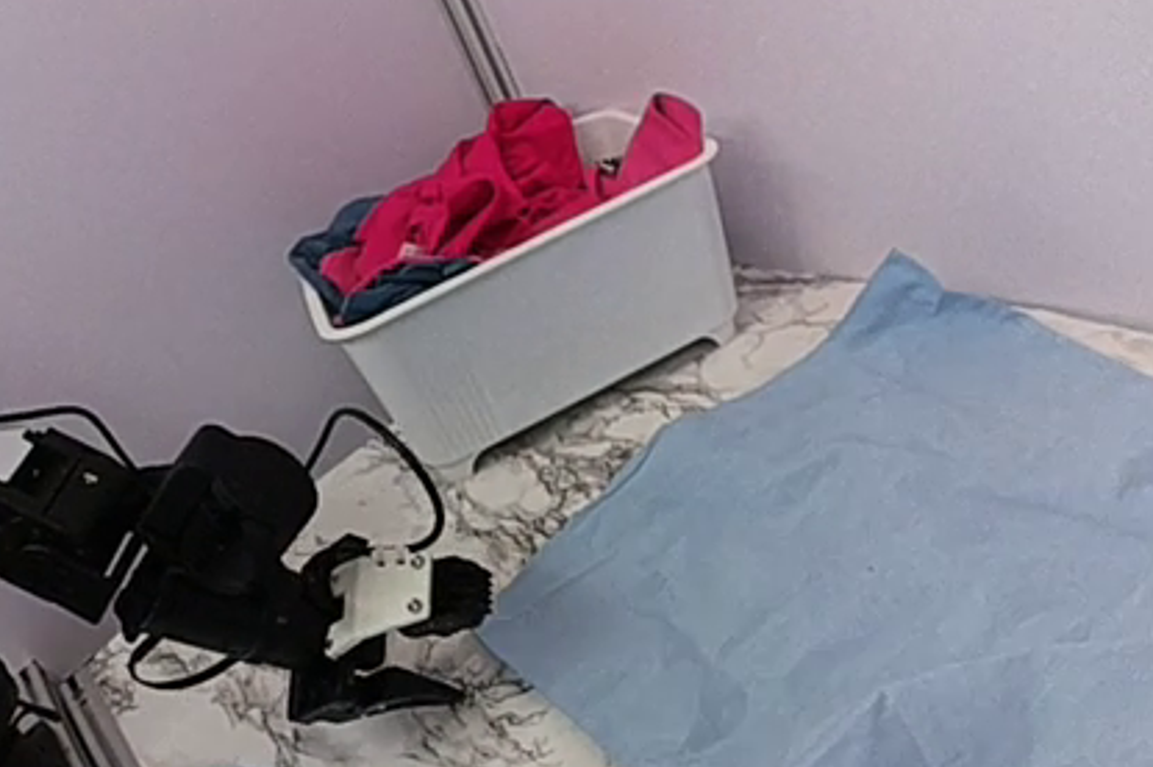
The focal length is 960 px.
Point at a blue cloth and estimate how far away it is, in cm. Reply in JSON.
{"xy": [979, 615], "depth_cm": 46.4}
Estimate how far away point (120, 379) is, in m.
0.843
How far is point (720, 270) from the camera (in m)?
0.753
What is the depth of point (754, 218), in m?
0.842
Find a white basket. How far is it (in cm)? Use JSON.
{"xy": [484, 354], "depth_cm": 72.6}
